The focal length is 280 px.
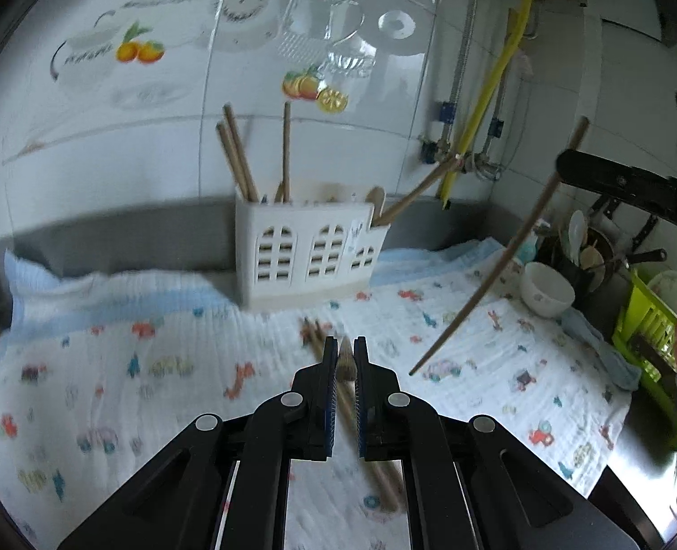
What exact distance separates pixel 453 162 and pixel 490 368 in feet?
0.842

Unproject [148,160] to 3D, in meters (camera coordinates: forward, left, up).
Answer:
(0.264, 0.237, 0.141)

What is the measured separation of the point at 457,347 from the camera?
0.334m

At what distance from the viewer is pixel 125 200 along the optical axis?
0.272m

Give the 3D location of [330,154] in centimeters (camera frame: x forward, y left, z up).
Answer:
(38.3, 1.2, 17.8)

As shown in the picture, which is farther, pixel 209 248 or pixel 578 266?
pixel 578 266

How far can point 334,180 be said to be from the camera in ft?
1.349

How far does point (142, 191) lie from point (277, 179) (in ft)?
0.625

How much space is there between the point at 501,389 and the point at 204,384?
0.335 meters

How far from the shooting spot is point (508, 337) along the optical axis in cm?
36.2

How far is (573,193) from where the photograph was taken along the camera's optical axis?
0.447m

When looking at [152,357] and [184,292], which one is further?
[184,292]

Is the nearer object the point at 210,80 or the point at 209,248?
the point at 210,80

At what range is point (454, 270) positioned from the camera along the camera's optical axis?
512mm

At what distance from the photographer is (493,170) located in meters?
0.458

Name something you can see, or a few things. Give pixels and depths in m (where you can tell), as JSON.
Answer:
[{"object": "printed white cloth", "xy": [165, 380], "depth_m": 0.220}, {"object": "white plastic utensil holder", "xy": [309, 254], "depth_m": 0.312}, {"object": "white bowl", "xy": [547, 288]}]

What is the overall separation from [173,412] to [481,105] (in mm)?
635

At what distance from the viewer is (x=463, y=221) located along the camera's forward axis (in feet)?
1.914
